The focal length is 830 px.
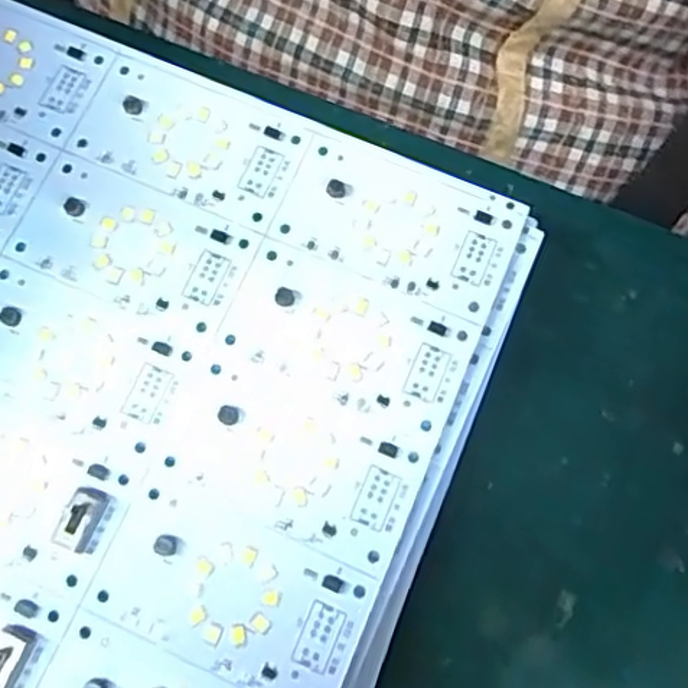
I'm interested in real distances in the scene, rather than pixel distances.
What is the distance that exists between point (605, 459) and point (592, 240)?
2.49 inches

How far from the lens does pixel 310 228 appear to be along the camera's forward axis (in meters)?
0.21

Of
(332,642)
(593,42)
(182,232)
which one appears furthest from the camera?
(593,42)

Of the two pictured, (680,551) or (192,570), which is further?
(680,551)

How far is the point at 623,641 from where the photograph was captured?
0.21 metres

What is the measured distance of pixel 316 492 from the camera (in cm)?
19.8

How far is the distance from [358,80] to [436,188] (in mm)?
64

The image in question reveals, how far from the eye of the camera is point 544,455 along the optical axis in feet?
0.74

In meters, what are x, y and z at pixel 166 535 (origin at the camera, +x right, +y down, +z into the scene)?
(-0.041, 0.043, 0.195)

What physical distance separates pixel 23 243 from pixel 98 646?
0.322ft

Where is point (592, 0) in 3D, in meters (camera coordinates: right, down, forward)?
(0.070, -0.097, 0.226)

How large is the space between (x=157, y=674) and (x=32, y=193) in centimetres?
12.0

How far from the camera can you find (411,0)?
0.23 metres

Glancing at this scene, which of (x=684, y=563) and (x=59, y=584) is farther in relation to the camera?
(x=684, y=563)

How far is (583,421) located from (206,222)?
0.373ft

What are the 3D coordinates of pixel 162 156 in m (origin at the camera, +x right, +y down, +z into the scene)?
(-0.048, -0.050, 0.216)

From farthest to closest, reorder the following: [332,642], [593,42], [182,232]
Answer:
[593,42] > [182,232] > [332,642]

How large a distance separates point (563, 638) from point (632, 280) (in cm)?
9.7

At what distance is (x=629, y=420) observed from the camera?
0.747 ft

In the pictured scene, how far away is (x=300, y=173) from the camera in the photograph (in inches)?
8.47

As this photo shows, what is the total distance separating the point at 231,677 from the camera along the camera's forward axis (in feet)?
0.62

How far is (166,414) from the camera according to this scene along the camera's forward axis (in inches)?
7.94

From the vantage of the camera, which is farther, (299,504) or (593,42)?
(593,42)
